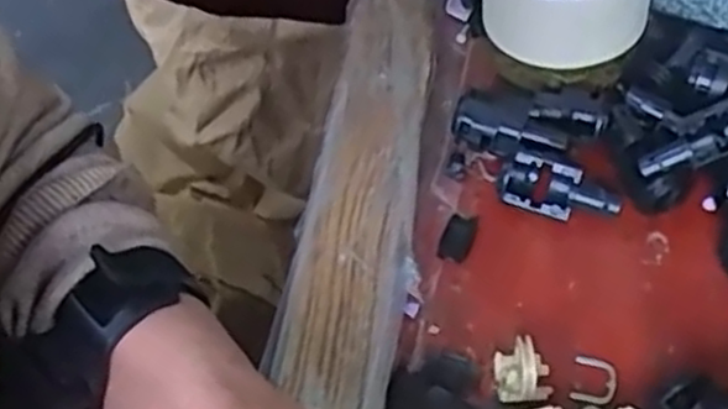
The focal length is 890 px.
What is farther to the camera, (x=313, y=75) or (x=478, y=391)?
(x=313, y=75)

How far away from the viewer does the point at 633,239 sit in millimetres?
390

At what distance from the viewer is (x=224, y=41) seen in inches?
28.59

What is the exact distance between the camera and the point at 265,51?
74.8 centimetres

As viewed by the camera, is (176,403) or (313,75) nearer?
(176,403)

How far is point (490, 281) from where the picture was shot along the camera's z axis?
0.382 metres

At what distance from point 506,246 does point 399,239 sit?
0.169 ft

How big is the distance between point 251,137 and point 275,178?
0.081m

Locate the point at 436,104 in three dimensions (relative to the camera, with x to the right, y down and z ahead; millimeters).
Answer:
(36, -50, 438)

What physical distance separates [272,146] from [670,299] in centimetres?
53.7

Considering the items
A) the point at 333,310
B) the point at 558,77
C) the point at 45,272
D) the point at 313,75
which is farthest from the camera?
the point at 313,75

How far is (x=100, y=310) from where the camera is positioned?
0.311 metres

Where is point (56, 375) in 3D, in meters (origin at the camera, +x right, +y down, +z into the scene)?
(-0.107, 0.059, 0.312)

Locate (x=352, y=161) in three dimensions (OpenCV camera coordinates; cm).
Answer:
(-0.5, -2.0, 40.6)

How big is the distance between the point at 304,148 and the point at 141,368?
1.902ft

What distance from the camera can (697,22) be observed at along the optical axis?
44.1cm

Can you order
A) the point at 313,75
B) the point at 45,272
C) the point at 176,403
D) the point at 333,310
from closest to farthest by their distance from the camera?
the point at 176,403 < the point at 45,272 < the point at 333,310 < the point at 313,75

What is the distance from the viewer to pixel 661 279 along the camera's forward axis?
37.9cm

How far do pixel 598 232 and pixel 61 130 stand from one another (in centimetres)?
23.3

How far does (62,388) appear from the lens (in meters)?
0.307

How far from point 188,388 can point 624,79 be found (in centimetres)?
26.4

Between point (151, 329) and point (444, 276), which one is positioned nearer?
point (151, 329)

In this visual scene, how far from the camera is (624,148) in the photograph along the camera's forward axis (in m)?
0.401
